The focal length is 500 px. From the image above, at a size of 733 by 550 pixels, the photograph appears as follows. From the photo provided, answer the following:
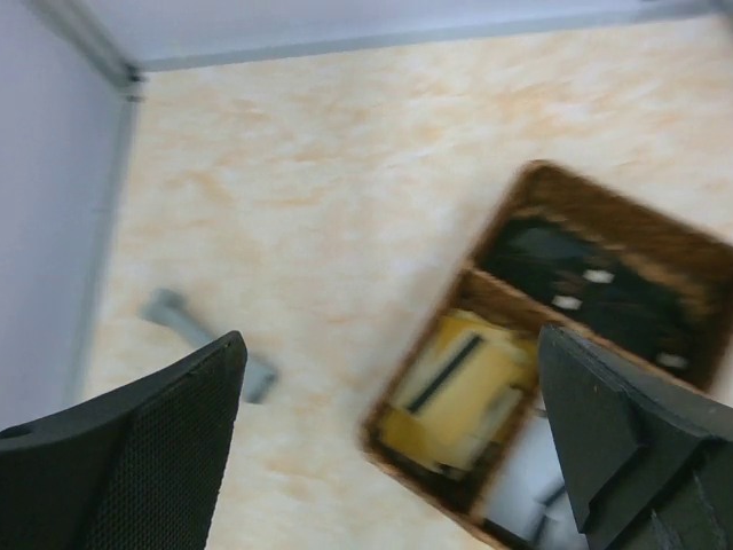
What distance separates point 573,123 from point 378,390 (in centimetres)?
31.7

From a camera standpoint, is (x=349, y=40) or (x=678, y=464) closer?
(x=678, y=464)

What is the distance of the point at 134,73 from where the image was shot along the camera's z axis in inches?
23.82

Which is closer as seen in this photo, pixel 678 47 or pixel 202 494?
pixel 202 494

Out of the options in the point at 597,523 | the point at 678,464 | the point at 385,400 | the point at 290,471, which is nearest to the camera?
the point at 678,464

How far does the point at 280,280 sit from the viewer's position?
0.48m

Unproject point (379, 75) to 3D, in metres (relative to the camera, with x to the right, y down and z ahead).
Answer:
(0.015, -0.217, 0.535)

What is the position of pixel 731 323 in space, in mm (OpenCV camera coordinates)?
(263, 35, 337)

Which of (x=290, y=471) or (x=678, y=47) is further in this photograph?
(x=678, y=47)

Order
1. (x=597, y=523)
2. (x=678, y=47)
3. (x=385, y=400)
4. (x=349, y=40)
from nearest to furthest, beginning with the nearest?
(x=597, y=523)
(x=385, y=400)
(x=678, y=47)
(x=349, y=40)

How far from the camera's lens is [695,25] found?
481mm

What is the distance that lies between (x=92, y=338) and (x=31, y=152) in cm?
18.8

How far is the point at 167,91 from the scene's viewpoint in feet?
1.92

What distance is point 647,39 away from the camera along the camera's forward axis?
486mm

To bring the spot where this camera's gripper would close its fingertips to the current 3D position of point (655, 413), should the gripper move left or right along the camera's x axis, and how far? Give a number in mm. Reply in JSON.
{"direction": "right", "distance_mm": 42}

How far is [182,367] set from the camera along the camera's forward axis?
113 mm

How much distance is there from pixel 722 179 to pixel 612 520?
44.8 cm

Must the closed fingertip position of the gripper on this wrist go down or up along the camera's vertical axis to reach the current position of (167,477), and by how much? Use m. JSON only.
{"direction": "down", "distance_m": 0.020}

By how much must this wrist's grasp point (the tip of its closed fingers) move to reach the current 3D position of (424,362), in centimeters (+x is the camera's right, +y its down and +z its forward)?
(3.8, 5.2, 25.4)

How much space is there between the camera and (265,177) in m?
0.52

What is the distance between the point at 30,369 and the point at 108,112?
0.30m

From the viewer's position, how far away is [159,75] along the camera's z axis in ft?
1.96

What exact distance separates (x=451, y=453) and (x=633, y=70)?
0.41 meters

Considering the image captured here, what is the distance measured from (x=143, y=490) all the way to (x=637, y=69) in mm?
555

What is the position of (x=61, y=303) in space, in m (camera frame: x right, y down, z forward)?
(-0.303, 0.028, 0.510)

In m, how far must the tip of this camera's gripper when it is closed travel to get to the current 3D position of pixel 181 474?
0.07

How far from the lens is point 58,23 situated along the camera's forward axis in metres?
0.53
